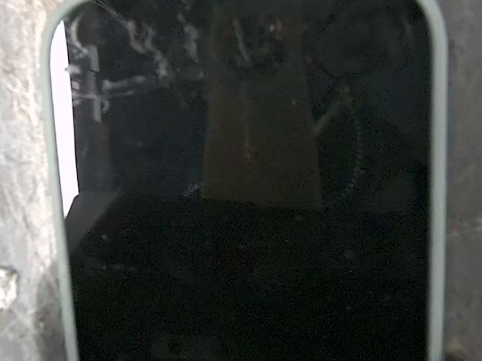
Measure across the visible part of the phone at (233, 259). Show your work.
True span: about 8.1 cm
Endpoints: (58, 259), (443, 259)
Apparent span = 443 - 58 = 385 px
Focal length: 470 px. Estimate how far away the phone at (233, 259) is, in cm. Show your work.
Distance from the camera = focal length * true span / apparent span = 470 * 8.1 / 385 = 9.9 cm
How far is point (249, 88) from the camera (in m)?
0.091
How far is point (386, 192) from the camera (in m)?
0.093
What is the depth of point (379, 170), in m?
0.092
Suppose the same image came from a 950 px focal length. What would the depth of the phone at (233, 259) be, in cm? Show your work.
Distance from the camera = focal length * true span / apparent span = 950 * 8.1 / 385 = 20.0 cm
